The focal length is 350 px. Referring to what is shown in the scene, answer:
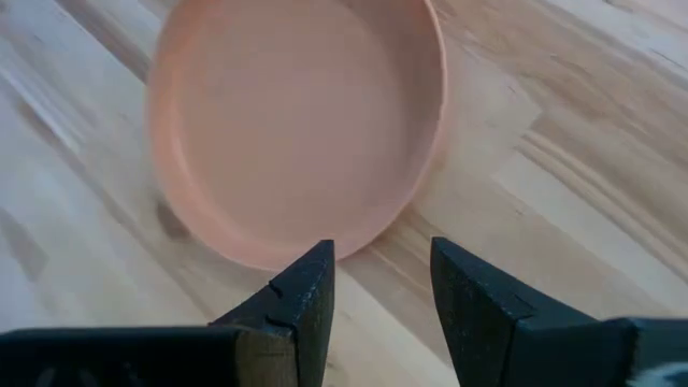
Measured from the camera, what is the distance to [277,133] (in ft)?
0.71

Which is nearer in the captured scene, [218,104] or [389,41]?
[389,41]

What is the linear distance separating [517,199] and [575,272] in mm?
41

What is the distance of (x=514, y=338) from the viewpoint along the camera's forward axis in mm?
60

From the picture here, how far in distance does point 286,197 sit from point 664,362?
19.3cm

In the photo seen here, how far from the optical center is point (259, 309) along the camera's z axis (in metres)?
0.06

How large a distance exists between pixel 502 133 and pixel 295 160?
0.12m

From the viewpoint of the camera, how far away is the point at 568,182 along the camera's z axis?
0.16m

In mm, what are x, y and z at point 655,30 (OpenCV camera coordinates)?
(128, -69, 146)

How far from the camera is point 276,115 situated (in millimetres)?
216

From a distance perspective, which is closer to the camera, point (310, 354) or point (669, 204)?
point (310, 354)

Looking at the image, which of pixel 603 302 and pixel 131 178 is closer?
pixel 603 302

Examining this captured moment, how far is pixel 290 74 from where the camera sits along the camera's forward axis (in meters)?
0.21

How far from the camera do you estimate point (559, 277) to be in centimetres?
16.1

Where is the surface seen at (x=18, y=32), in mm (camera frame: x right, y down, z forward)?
(-305, -149, 318)

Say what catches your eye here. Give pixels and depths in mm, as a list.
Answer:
- peach plate (296, 128): 211 mm

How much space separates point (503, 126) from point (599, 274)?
8.0 cm

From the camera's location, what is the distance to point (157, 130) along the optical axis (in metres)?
0.23
